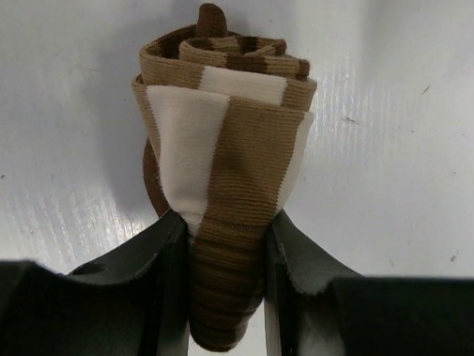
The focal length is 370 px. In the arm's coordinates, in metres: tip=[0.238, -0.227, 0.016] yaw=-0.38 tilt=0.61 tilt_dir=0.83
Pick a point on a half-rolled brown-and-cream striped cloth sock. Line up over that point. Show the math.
Half-rolled brown-and-cream striped cloth sock: at (224, 102)
Spot straight below the gripper: (232, 202)
Error right in the image ≈ -0.011 m
Error up in the image ≈ 0.048 m
Image right, in the arm's axes = (cos(yaw), sin(yaw)) = (cos(-0.38), sin(-0.38)) = (0.929, -0.371)
Image up, in the arm's axes = (-sin(yaw), cos(yaw)) = (0.371, 0.929)
Move = error right × image right + error up × image up = -0.011 × (0.929, -0.371) + 0.048 × (0.371, 0.929) = (0.008, 0.049) m
New position = tip + move = (0.238, -0.227) + (0.008, 0.049) = (0.246, -0.178) m
Distance to move = √(0.008² + 0.049²) = 0.050 m
Lined up already (within 0.02 m)? 0.050 ≥ 0.02, so no
